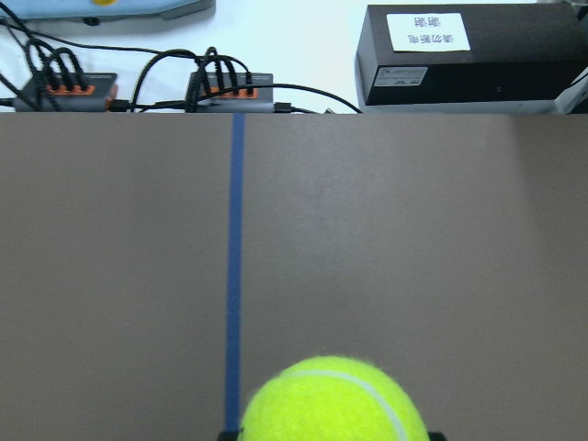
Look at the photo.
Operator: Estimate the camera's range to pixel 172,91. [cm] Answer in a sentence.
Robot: The camera sees pixel 172,91 at a depth of 46.2 cm.
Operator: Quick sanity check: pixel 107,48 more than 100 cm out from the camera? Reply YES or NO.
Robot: NO.
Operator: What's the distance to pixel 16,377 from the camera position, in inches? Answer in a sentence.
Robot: In camera coordinates, pixel 16,377 has a depth of 11.1 in.
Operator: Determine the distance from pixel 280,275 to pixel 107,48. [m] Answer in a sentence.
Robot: In the real scene, pixel 280,275 and pixel 107,48 are separated by 0.356 m, point to point.
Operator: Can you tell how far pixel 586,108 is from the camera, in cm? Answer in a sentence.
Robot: From where the picture was taken, pixel 586,108 is about 44.7 cm away.
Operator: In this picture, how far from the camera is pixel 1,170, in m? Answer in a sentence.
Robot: Looking through the camera, pixel 1,170 is about 0.332 m away.
